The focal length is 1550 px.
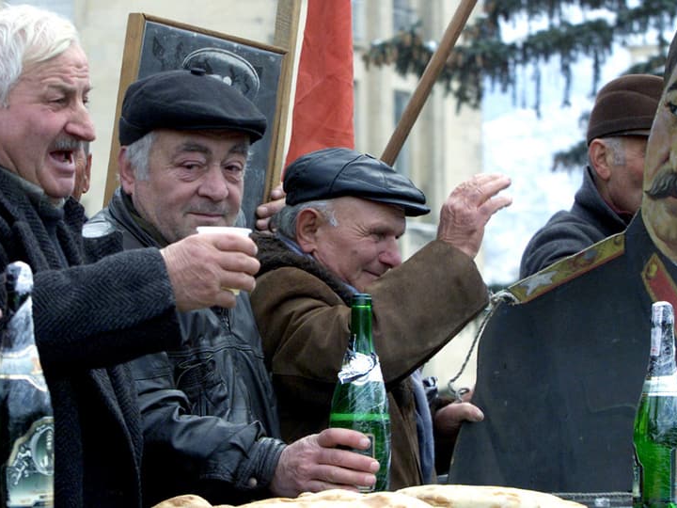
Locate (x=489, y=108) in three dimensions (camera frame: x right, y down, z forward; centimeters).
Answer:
(216, -208, 2211)

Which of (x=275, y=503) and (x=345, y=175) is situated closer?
(x=275, y=503)

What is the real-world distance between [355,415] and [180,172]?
2.82ft

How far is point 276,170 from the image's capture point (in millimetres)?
4645

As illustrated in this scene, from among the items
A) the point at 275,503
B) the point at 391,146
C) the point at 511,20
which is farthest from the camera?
the point at 511,20

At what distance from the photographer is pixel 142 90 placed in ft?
12.2

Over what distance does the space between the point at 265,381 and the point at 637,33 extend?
13.3 meters

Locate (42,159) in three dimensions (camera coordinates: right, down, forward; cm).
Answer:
(-58, -18, 302)

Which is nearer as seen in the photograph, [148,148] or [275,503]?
[275,503]

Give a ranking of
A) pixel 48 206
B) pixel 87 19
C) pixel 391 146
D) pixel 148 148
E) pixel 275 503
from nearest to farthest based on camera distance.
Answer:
pixel 275 503 → pixel 48 206 → pixel 148 148 → pixel 391 146 → pixel 87 19

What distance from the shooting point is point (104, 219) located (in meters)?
3.72

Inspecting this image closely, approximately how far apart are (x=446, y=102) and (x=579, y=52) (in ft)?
20.1

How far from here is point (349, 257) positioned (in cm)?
395

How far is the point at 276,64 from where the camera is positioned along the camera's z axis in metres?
4.66

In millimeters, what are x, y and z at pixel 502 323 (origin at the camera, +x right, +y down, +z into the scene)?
(423, 178, 3986)

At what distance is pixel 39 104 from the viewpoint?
3.05 meters

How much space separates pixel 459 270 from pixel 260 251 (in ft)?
1.86

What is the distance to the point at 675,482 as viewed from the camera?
3.13 meters

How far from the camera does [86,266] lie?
2.74m

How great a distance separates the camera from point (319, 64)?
512 cm

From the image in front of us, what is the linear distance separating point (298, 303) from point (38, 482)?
150 cm

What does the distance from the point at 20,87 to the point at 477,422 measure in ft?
5.11

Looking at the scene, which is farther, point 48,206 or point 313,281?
point 313,281
